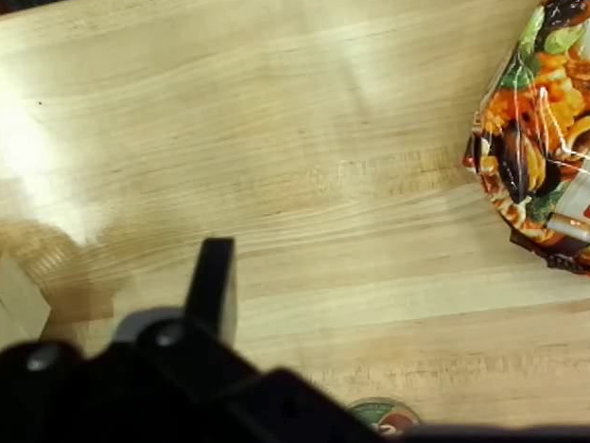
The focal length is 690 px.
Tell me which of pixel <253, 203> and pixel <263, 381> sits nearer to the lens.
Pixel <263, 381>
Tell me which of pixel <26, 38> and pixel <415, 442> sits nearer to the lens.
Pixel <415, 442>
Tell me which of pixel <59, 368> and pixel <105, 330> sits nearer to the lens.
Pixel <59, 368>
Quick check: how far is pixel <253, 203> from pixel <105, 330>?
13.8 centimetres
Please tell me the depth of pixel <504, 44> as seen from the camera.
39.2 centimetres
